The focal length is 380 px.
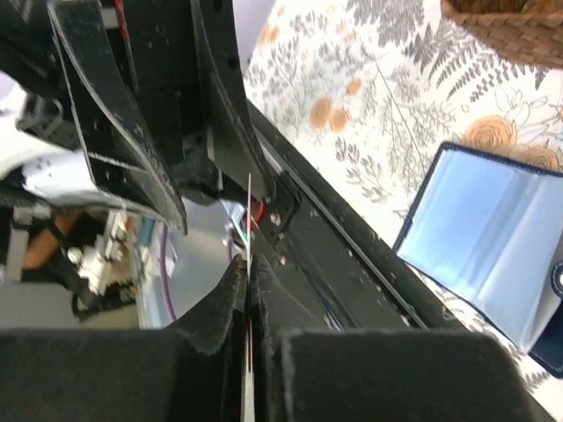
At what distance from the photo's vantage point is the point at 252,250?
1.750 feet

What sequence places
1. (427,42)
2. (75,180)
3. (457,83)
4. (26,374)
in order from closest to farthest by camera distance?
1. (26,374)
2. (457,83)
3. (427,42)
4. (75,180)

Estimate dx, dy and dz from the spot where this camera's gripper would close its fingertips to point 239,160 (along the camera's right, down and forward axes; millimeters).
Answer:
(-11, -48, 63)

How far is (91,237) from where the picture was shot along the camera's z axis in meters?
1.41

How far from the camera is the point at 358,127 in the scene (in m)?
0.41

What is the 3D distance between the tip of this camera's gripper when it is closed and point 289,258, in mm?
315

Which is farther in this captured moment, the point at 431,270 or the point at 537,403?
the point at 431,270

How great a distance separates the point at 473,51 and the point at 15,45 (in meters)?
0.34

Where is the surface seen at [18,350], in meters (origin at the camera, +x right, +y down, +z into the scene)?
(-0.023, 0.012, 0.031)

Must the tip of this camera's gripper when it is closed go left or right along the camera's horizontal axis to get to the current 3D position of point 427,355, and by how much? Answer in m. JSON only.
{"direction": "right", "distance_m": 0.025}

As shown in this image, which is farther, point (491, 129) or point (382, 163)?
point (382, 163)

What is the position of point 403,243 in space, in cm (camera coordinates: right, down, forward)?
(10.2, 2.8, 32.9)

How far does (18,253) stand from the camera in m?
0.76

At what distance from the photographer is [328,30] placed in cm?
48.7

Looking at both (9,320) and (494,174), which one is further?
(9,320)

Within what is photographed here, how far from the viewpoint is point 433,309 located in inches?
12.19

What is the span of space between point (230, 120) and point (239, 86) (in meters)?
0.02

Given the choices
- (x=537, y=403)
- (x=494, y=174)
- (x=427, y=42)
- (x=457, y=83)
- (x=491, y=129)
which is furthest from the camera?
(x=427, y=42)

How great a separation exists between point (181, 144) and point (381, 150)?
21.5 centimetres

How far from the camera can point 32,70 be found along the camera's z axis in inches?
9.64

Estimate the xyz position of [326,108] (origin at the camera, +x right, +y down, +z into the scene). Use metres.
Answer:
(0.053, -0.122, 0.461)

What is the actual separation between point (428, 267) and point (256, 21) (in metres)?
0.57

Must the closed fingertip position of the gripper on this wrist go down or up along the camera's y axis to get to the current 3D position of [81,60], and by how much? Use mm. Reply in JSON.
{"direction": "up", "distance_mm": 90}

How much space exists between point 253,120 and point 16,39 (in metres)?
0.41

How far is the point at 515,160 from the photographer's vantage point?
0.27m

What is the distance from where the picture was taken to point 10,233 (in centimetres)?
73.7

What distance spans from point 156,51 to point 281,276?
317mm
